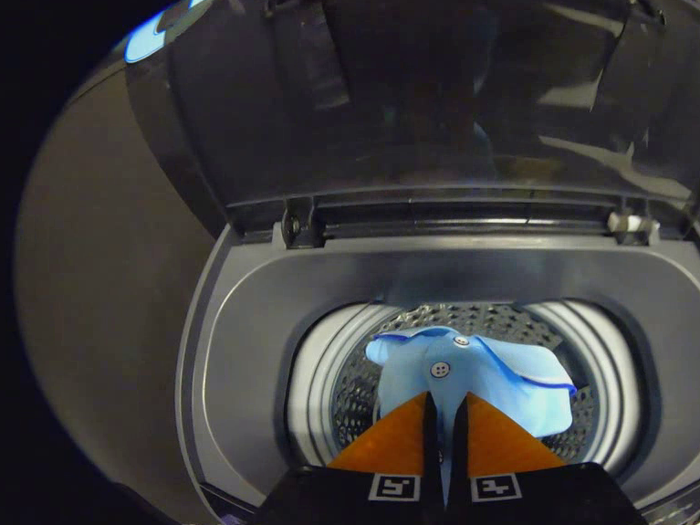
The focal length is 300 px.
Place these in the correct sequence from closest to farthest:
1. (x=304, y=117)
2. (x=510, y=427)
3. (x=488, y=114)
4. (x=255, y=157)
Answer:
(x=510, y=427)
(x=488, y=114)
(x=304, y=117)
(x=255, y=157)

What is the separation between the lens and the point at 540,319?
20.7 centimetres

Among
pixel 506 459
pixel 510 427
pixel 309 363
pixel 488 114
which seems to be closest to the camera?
pixel 506 459

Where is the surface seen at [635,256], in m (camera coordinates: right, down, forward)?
(0.198, -0.009, 0.140)

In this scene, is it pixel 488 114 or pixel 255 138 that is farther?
pixel 255 138

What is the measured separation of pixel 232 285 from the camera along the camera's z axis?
0.708ft

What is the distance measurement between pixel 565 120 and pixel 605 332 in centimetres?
19.9

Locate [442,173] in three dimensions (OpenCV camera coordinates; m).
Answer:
(0.056, -0.067, 0.181)

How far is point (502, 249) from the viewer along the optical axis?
172mm

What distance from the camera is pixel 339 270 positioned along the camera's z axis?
22.6 centimetres

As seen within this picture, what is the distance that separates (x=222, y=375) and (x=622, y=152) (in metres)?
0.329

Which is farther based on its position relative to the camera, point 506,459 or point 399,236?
point 399,236

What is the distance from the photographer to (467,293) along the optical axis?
0.723 feet

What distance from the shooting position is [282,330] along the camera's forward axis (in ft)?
0.825

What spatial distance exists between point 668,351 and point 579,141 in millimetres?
197

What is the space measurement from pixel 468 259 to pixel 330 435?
7.92 inches

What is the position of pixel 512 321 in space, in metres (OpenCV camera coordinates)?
(0.131, 0.057, 0.214)

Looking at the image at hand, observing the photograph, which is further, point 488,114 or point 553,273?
point 553,273

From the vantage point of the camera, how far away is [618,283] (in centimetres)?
16.4

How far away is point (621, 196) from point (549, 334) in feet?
0.477

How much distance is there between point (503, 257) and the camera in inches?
7.03

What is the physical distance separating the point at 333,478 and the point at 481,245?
0.170 m

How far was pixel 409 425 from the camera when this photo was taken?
102 millimetres
